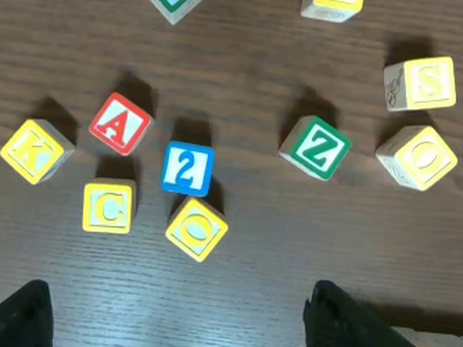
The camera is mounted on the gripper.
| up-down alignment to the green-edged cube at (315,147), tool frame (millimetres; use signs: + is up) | -49 |
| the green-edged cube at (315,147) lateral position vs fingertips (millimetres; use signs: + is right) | 86 |
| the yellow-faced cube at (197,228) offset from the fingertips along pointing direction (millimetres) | 158 |
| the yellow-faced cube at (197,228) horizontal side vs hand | right |
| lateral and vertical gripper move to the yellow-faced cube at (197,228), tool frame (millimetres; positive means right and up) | [14, -96] |
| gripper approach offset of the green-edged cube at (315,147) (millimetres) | 177 |
